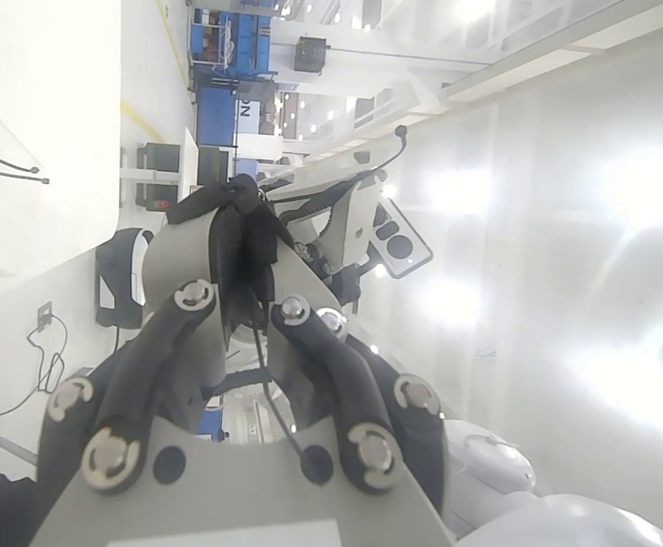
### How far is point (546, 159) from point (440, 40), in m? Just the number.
2.33

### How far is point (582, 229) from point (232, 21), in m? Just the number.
5.38

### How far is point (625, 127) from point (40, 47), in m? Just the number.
5.26

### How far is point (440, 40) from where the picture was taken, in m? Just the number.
5.13

